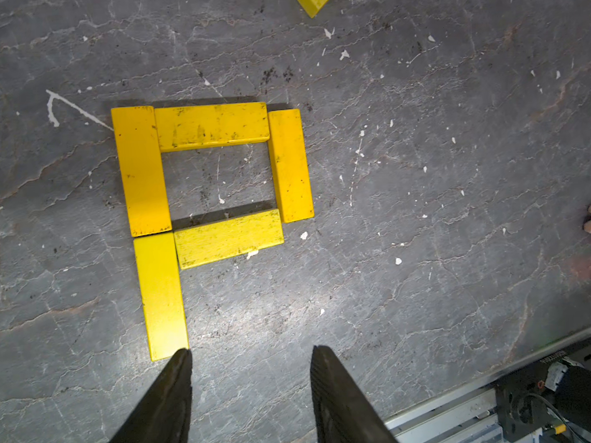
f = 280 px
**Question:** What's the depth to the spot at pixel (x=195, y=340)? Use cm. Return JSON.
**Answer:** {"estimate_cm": 23.1}

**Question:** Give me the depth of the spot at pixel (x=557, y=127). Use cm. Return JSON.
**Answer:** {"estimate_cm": 40.9}

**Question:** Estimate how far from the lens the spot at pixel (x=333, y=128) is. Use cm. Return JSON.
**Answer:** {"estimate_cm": 27.4}

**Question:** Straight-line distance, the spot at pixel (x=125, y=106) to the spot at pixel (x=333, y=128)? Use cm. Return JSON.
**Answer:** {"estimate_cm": 18.4}

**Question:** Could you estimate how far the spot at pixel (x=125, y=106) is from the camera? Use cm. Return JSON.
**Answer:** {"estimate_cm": 19.6}

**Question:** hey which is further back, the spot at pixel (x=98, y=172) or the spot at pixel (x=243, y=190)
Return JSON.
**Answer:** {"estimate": "spot at pixel (x=243, y=190)"}

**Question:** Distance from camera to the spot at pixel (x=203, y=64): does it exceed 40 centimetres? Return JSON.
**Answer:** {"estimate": false}

